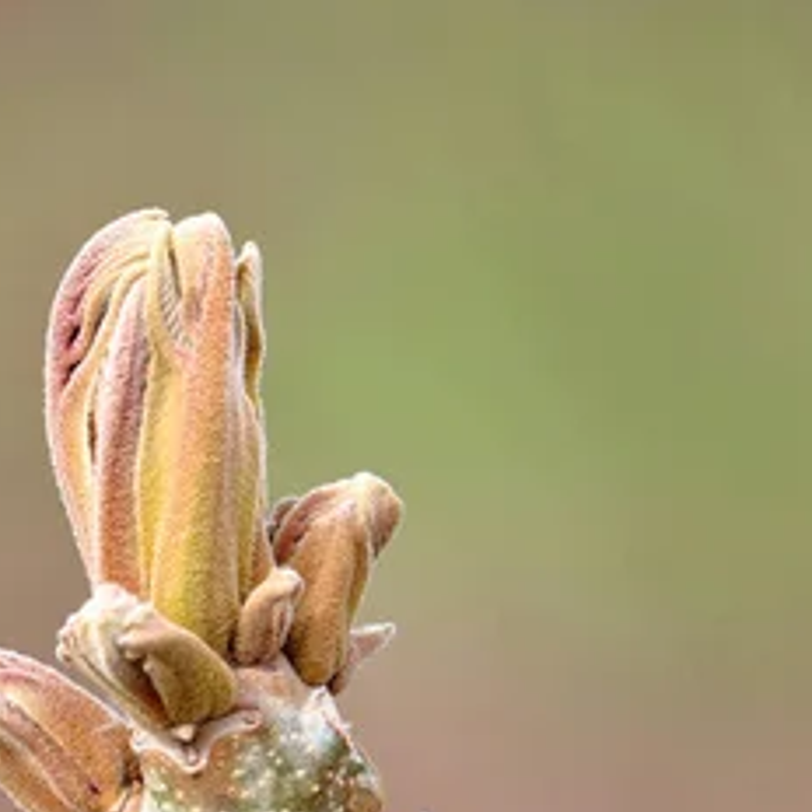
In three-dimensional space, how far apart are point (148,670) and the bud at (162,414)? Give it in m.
About 0.010 metres
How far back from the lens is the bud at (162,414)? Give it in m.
About 0.118 metres
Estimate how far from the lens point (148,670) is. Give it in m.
About 0.116 metres
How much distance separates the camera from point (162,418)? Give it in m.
About 0.118 metres
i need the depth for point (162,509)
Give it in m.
About 0.118 metres
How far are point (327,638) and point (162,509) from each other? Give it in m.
About 0.009 metres
